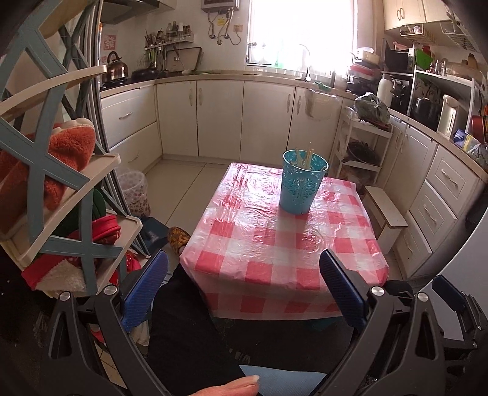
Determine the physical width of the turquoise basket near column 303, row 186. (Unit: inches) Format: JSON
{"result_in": 4.4}
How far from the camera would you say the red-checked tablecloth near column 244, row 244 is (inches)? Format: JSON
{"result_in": 17.5}
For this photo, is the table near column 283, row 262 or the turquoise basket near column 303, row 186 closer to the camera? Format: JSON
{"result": "table"}
